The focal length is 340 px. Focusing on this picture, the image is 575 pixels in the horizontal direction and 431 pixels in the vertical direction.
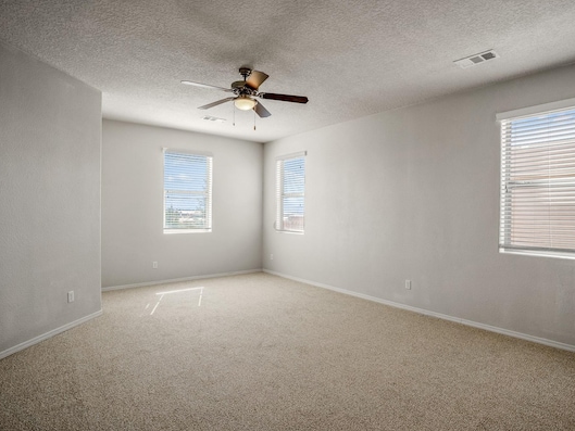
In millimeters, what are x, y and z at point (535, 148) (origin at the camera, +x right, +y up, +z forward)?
(2525, 686, 3364)

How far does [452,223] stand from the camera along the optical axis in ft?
13.1

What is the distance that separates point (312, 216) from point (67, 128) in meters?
3.68

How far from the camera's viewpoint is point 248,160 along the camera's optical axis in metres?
7.00

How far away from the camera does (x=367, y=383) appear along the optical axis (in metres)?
2.53

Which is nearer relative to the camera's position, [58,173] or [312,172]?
[58,173]

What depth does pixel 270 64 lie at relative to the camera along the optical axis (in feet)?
10.8

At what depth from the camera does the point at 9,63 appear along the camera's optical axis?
3.15 m

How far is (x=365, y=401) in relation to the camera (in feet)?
7.55

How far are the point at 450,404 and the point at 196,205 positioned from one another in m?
5.25

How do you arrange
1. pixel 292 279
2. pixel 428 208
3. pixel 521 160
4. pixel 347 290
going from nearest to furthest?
pixel 521 160 < pixel 428 208 < pixel 347 290 < pixel 292 279

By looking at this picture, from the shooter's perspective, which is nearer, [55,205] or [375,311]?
[55,205]

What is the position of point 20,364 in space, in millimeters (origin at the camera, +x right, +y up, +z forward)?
(-2189, -1224, 2977)

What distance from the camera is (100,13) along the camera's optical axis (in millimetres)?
2553

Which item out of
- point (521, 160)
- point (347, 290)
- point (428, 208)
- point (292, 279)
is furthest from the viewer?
point (292, 279)

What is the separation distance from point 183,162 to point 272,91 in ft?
9.31

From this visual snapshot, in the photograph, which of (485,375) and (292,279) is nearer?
(485,375)

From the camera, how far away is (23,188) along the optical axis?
3.34 m

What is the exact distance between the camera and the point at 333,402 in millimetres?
2300

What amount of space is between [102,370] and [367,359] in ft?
7.10

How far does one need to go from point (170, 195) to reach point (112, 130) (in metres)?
1.35

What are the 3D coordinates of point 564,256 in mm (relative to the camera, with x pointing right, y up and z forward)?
(2654, -396, 3148)

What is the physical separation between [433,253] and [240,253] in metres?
3.90
